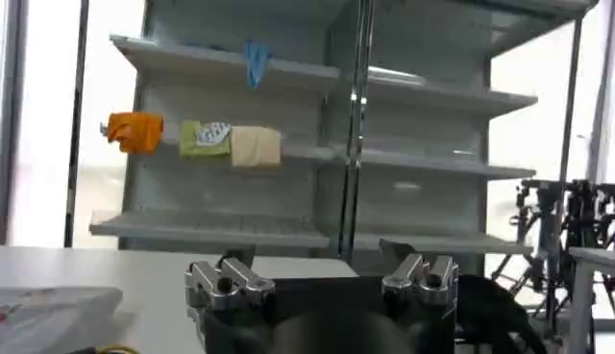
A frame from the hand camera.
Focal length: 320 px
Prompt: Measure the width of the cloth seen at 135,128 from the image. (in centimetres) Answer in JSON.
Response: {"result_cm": 18.6}

